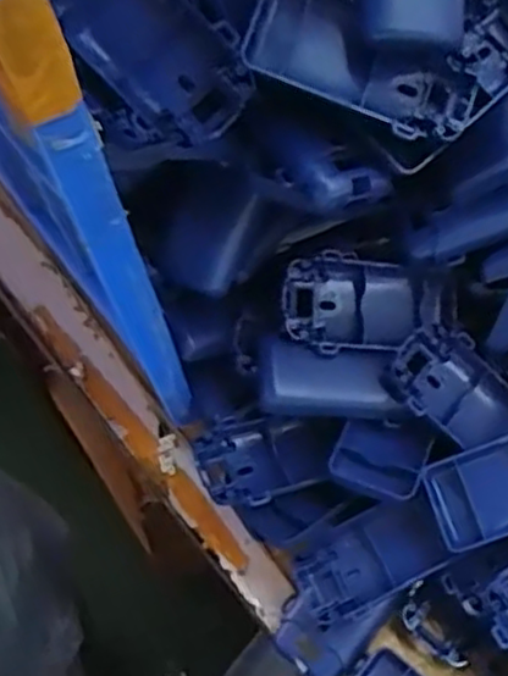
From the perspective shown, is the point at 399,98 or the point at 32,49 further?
the point at 399,98

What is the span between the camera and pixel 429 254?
41.6 centimetres

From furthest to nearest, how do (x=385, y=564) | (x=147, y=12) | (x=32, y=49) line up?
1. (x=385, y=564)
2. (x=147, y=12)
3. (x=32, y=49)

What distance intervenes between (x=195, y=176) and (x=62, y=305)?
0.639 feet

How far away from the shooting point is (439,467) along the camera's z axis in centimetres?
40.2

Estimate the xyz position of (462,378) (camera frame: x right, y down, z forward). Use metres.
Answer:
(0.111, 0.022, 0.427)

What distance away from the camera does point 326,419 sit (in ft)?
1.444

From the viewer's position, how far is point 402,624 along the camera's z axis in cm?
41.0

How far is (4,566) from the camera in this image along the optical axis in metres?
0.655

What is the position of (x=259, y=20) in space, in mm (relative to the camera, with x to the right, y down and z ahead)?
(3, -128, 339)

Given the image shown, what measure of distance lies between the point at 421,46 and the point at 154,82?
11.1cm

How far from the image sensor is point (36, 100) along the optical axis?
26.9 cm

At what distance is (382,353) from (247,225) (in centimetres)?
9.5

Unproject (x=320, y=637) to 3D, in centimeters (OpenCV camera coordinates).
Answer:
(3.4, 15.3, 41.1)

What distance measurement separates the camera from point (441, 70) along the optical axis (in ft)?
1.137

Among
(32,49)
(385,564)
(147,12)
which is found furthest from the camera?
(385,564)

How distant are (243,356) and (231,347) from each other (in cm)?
1.4

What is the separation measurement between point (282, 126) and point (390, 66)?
0.169ft

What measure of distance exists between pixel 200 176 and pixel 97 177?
0.288 feet

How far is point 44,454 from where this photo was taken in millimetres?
1456

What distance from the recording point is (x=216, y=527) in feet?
1.519

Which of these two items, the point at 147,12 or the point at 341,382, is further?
the point at 341,382

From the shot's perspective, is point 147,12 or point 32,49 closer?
point 32,49
